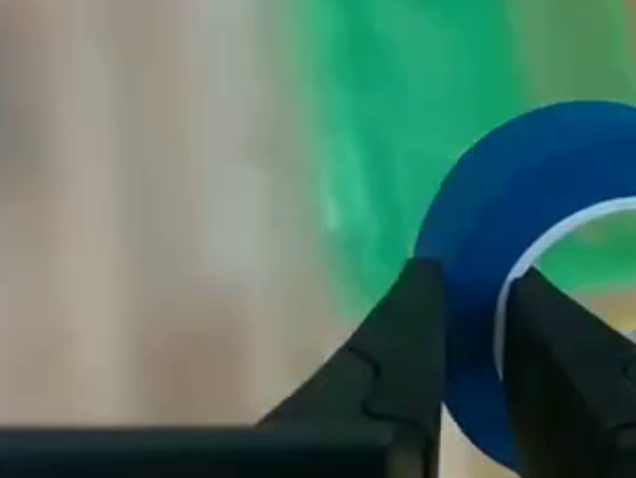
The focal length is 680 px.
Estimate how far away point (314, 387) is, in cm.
6.7
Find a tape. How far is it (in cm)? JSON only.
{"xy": [585, 161], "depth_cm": 9.7}
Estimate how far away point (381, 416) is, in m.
0.061
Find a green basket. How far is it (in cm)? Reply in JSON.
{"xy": [464, 25], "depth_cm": 26.9}
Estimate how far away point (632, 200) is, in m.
0.098
